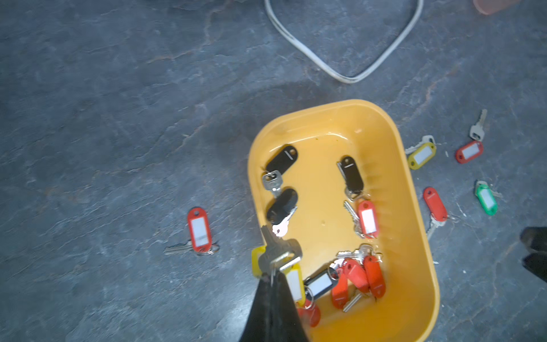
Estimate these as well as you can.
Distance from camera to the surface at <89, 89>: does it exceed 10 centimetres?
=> yep
